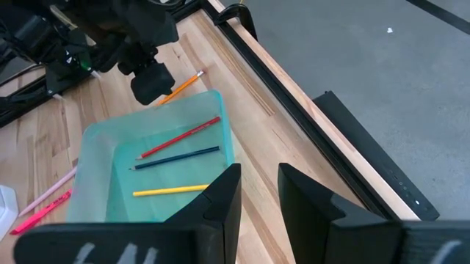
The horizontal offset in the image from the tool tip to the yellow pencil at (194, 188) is 8.4 cm left.
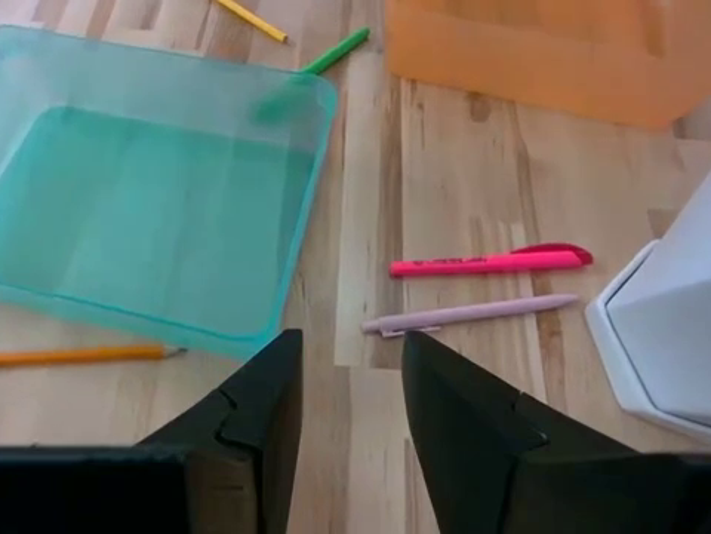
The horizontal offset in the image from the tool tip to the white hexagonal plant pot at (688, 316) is 16.1 cm right.
